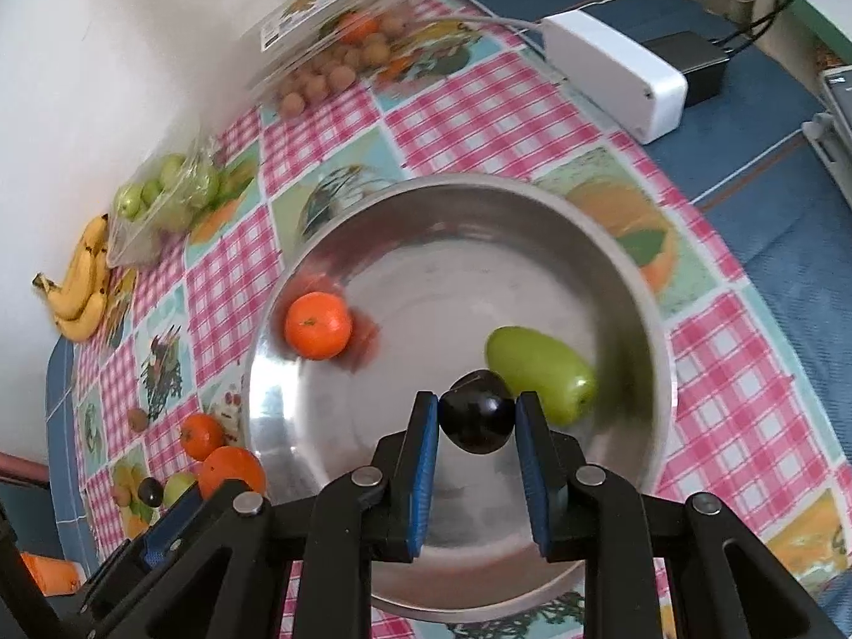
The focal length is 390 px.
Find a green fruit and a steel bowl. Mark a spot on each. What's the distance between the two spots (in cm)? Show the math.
Green fruit: at (532, 361), depth ≈ 16.3 cm
Steel bowl: at (444, 259), depth ≈ 22.5 cm
Offset in the image plane ≈ 6.6 cm
Depth offset = 22.5 − 16.3 = 6.2 cm
Total distance = √(offset in the image plane² + depth offset²) = √(6.6² + 6.2²) = 9.1 cm
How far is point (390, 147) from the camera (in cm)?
27.1
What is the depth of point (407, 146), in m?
0.265
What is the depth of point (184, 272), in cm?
30.8
